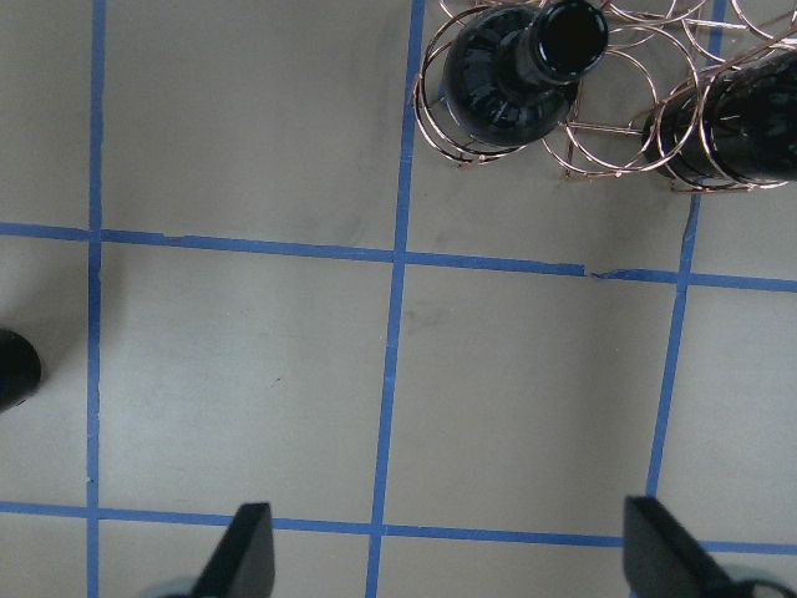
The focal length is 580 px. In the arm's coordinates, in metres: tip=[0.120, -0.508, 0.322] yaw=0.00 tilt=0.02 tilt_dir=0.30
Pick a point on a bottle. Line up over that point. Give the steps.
Bottle: at (516, 62)
Spot straight below the gripper: (408, 336)
Error right in the picture: about 0.040 m
Error up in the picture: about 0.149 m
Picture right, in the arm's axes = (cos(yaw), sin(yaw)) = (cos(0.00), sin(0.00)) = (1.000, 0.000)
Picture up, in the arm's axes = (-sin(yaw), cos(yaw)) = (0.000, 1.000)
Move = error right * picture right + error up * picture up = 0.040 * (1.000, 0.000) + 0.149 * (0.000, 1.000) = (0.040, 0.149) m
Goal = tip + move = (0.120, -0.508) + (0.040, 0.149) = (0.160, -0.359) m
Length of the move = sqrt(0.040^2 + 0.149^2) = 0.154 m
Lined up before moving (within 0.02 m)? 0.154 >= 0.02, so no
